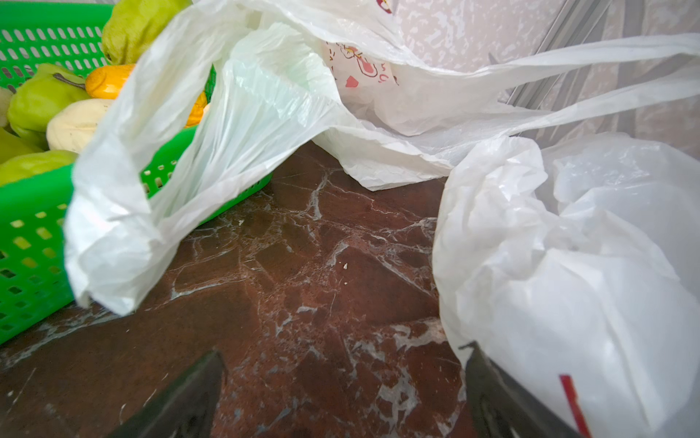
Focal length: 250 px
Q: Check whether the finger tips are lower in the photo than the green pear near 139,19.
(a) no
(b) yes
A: b
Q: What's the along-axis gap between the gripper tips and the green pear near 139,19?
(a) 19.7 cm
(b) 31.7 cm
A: a
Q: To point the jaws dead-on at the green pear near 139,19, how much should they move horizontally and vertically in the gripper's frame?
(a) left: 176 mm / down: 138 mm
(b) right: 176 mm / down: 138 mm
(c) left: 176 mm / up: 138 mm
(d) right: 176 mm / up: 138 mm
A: c
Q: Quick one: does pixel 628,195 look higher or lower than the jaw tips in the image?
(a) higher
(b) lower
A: a
